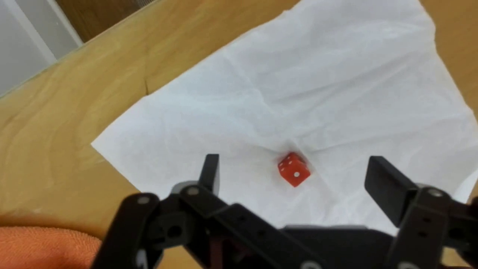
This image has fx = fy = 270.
As far as I can tell, the small red die is 18.4 cm from the camera.
The span of the small red die from edge to edge is 1.8 cm.
Measured from the camera, the thin white sheet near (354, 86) is 17.5 cm away.
